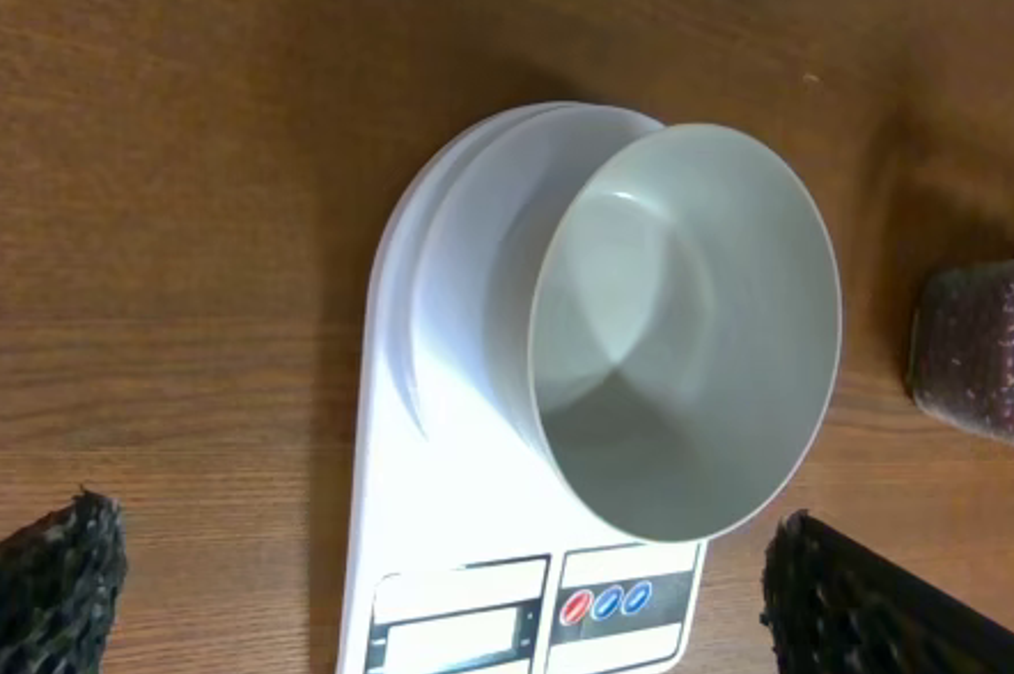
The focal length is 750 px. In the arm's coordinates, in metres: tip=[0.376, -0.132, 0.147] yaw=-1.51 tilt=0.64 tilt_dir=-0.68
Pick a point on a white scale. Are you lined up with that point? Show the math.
White scale: pixel (510, 604)
Going straight down, the gripper lands at: (230, 389)
Gap right in the picture ≈ 0.095 m
Gap up in the picture ≈ -0.080 m
Picture right, in the arm's axes = (cos(yaw), sin(yaw)) = (cos(-1.51), sin(-1.51)) = (0.061, -0.998)
Picture up, in the arm's axes = (-sin(yaw), cos(yaw)) = (0.998, 0.061)
Move = gap right * picture right + gap up * picture up = 0.095 * (0.061, -0.998) + (-0.080) * (0.998, 0.061) = (-0.074, -0.100) m
Goal = tip + move = (0.376, -0.132) + (-0.074, -0.100) = (0.302, -0.232) m
Distance to move = sqrt((-0.074)^2 + (-0.100)^2) = 0.124 m
Lined up (within 0.02 m)? 0.124 >= 0.02, so no
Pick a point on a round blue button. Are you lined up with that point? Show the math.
Round blue button: pixel (636, 597)
Going straight down, the gripper lands at: (230, 389)
Gap right in the picture ≈ 0.154 m
Gap up in the picture ≈ -0.089 m
Picture right, in the arm's axes = (cos(yaw), sin(yaw)) = (cos(-1.51), sin(-1.51)) = (0.061, -0.998)
Picture up, in the arm's axes = (-sin(yaw), cos(yaw)) = (0.998, 0.061)
Move = gap right * picture right + gap up * picture up = 0.154 * (0.061, -0.998) + (-0.089) * (0.998, 0.061) = (-0.079, -0.159) m
Goal = tip + move = (0.376, -0.132) + (-0.079, -0.159) = (0.297, -0.291) m
Distance to move = sqrt((-0.079)^2 + (-0.159)^2) = 0.178 m
Lined up (within 0.02 m)? 0.178 >= 0.02, so no
